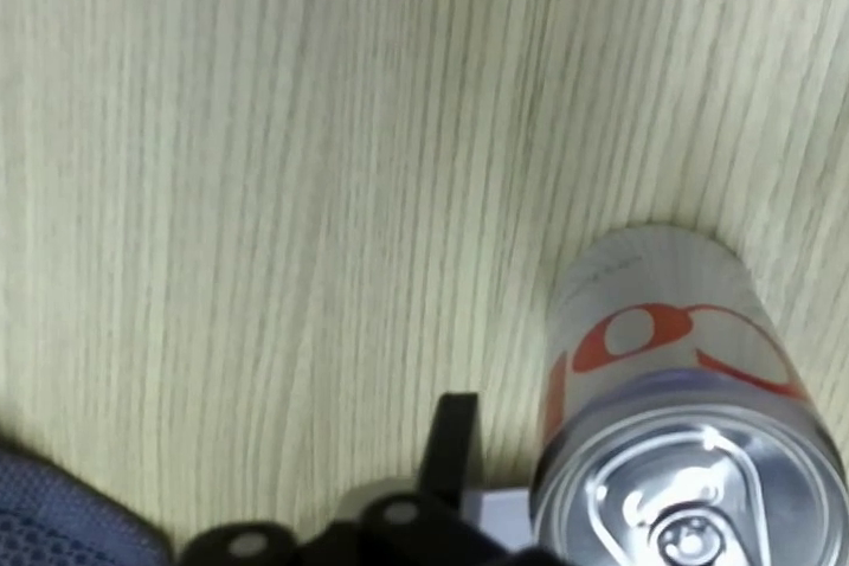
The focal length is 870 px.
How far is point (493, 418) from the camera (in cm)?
26.5
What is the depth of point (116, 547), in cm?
28.2
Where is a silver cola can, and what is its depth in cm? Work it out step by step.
Pixel: (688, 502)
Edge pixels: (542, 434), (815, 410)
Span in pixels = sqrt((815 - 542)^2 + (434 - 410)^2) = 274 px
Real span ≈ 4.8 cm
Distance from the camera = focal length * real span / span in pixels = 870 * 4.8 / 274 = 15.2 cm
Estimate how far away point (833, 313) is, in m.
0.25
